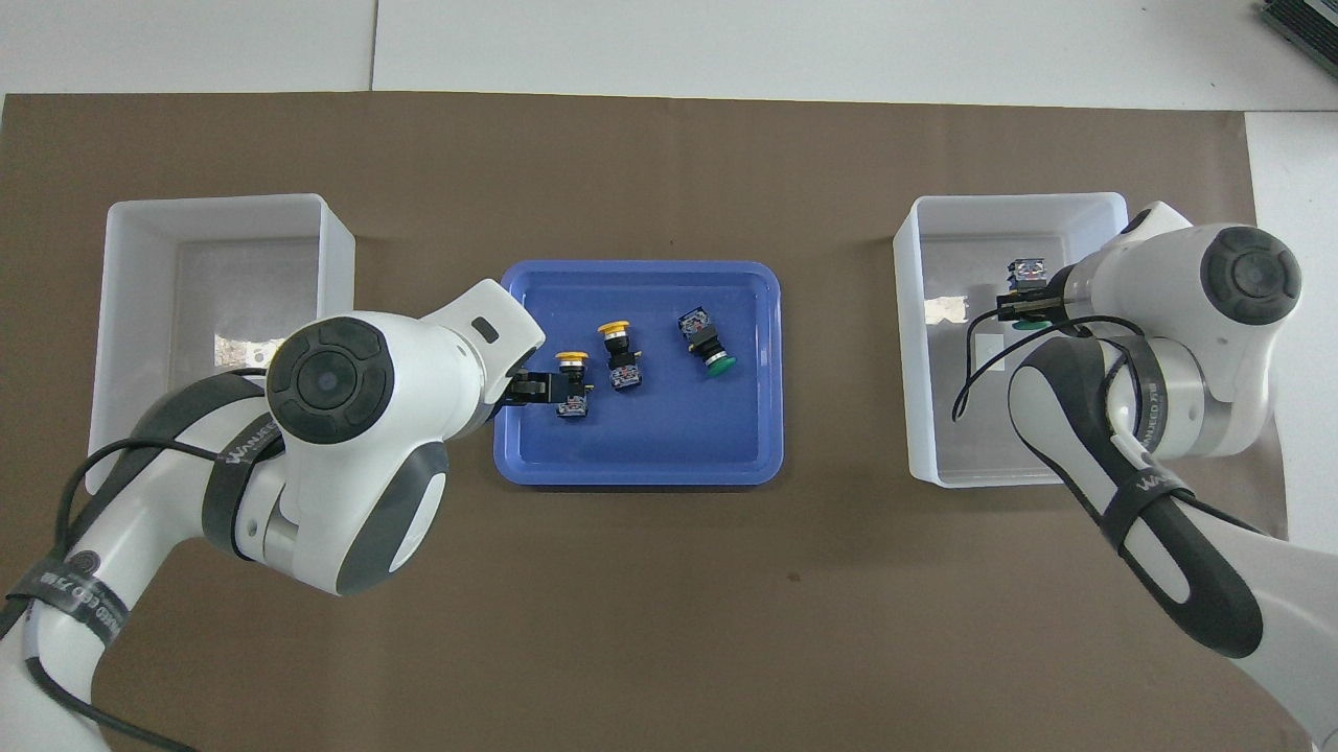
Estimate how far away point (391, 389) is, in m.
0.400
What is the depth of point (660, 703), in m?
0.826
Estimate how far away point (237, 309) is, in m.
0.886
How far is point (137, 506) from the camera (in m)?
0.420
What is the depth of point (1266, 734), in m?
0.824
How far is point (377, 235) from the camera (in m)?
0.896
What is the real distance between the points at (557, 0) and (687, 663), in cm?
86.1
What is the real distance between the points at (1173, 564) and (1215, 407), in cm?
15.2
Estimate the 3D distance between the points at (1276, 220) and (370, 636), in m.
1.229
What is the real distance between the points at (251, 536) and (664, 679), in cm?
52.5
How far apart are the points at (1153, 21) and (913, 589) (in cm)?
81.8
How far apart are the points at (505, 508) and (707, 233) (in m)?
0.419
